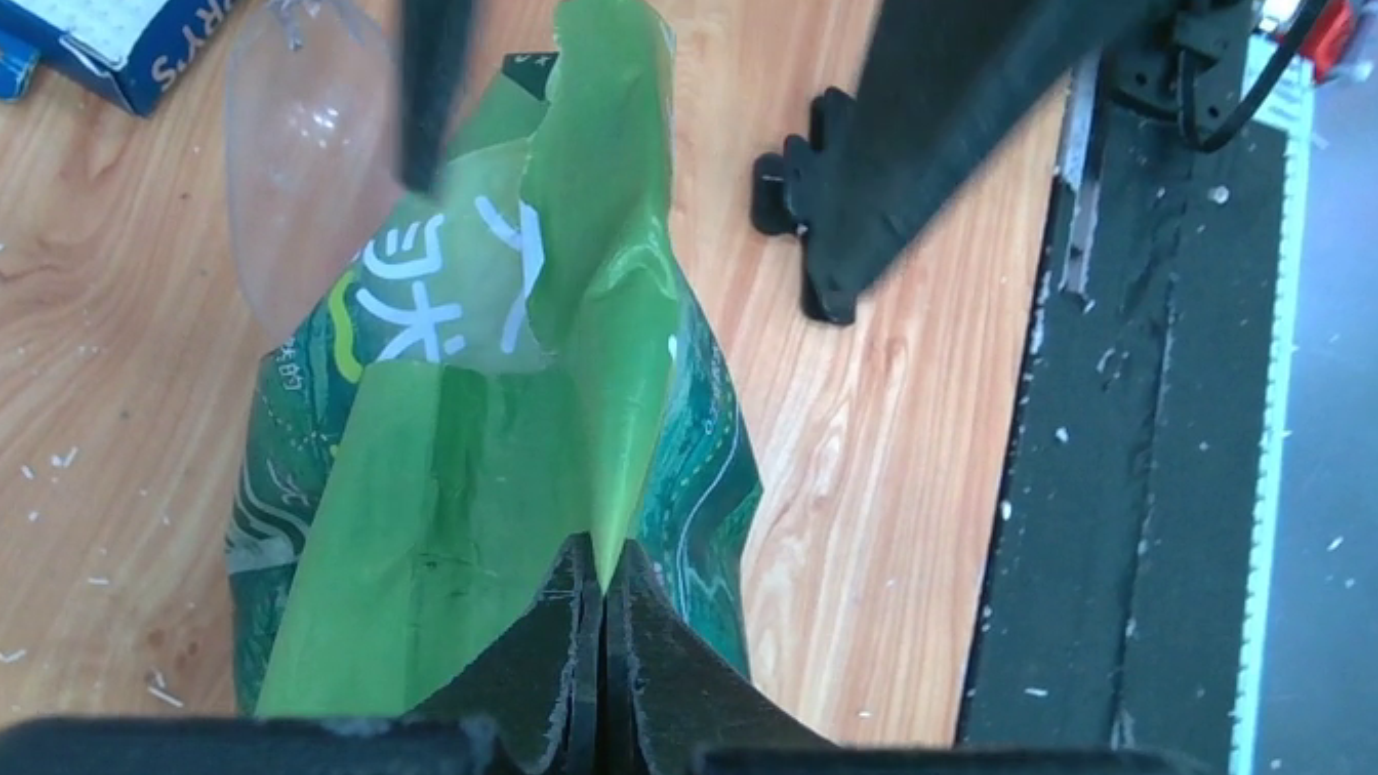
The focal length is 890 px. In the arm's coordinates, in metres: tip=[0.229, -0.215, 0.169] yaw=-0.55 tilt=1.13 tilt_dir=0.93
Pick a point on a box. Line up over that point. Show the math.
Box: at (107, 15)
Going straight down, the gripper lands at: (602, 557)
Gap right in the picture ≈ -0.140 m
Gap up in the picture ≈ 0.180 m
Picture right, in the arm's axes = (cos(yaw), sin(yaw)) = (cos(-0.55), sin(-0.55)) = (0.853, -0.523)
Picture up, in the arm's axes = (-sin(yaw), cos(yaw)) = (0.523, 0.853)
Move = gap right * picture right + gap up * picture up = -0.140 * (0.853, -0.523) + 0.180 * (0.523, 0.853) = (-0.025, 0.227) m
Target = tip + move = (0.229, -0.215) + (-0.025, 0.227) = (0.204, 0.012) m
Distance to move = sqrt((-0.025)^2 + 0.227^2) = 0.228 m
Already lined up (within 0.02 m)? 0.228 >= 0.02, so no
